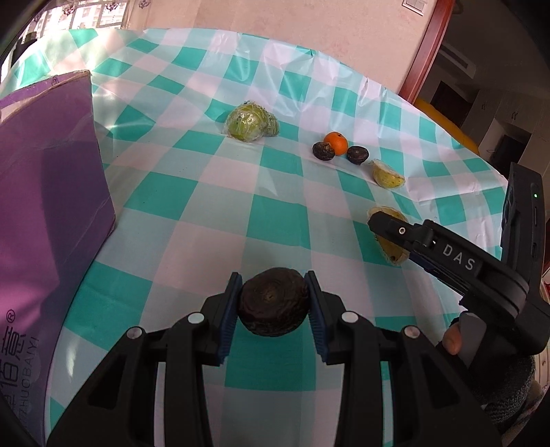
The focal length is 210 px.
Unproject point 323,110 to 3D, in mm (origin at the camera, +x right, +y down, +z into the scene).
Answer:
(98, -228, 368)

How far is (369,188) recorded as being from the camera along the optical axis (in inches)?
11.87

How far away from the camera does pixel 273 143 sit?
0.304 meters

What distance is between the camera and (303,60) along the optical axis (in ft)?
1.047

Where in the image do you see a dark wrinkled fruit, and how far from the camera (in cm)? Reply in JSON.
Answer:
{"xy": [273, 306], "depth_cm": 9.5}

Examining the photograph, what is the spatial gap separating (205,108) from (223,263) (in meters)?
0.274

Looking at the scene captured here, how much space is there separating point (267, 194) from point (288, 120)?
22.9 cm

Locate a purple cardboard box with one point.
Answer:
(45, 213)

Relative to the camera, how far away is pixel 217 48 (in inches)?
11.74

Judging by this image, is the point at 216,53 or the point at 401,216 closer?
the point at 401,216

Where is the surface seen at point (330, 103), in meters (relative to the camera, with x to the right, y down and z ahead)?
(0.112, -0.245, 0.363)

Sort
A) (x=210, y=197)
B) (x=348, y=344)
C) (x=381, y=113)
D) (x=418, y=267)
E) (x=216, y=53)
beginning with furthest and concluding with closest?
(x=381, y=113), (x=216, y=53), (x=418, y=267), (x=210, y=197), (x=348, y=344)

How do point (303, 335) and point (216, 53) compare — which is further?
point (216, 53)

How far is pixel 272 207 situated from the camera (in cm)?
20.3

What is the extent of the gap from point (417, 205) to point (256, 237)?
1.082 feet

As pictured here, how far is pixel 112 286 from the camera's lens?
10.6 cm

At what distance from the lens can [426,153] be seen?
0.369 m

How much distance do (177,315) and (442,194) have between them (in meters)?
0.447

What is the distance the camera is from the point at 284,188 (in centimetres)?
23.1
